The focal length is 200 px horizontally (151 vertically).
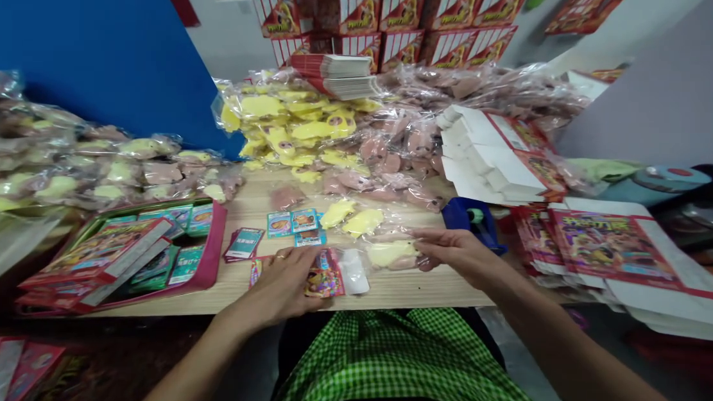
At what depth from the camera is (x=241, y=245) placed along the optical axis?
0.396m

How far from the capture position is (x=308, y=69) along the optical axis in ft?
1.527

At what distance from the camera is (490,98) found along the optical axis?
585 mm

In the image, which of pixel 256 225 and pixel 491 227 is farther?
pixel 256 225

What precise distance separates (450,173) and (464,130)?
0.511ft

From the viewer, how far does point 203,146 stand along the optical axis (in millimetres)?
538

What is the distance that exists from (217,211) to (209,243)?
98 millimetres

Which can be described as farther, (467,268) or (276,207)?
(276,207)

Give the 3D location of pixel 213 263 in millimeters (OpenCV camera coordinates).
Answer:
(-267, 155, 347)

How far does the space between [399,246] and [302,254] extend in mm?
154

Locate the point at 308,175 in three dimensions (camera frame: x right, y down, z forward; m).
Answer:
(-0.140, -0.094, 0.560)

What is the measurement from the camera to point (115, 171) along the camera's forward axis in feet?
1.482

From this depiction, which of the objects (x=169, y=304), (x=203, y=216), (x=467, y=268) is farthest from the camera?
(x=203, y=216)

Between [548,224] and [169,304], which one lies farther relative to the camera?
[548,224]

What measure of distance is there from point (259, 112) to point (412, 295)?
606mm

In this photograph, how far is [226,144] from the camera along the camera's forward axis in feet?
1.824

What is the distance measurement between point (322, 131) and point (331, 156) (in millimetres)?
101

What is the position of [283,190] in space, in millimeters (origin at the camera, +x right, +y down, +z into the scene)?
(-194, -34, 515)

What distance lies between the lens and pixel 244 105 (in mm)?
456

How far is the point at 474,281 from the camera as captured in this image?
10.45 inches

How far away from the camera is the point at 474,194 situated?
42.6 cm

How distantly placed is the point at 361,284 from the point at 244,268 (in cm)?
22.6

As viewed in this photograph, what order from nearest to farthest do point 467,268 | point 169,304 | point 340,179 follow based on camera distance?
point 467,268 < point 169,304 < point 340,179
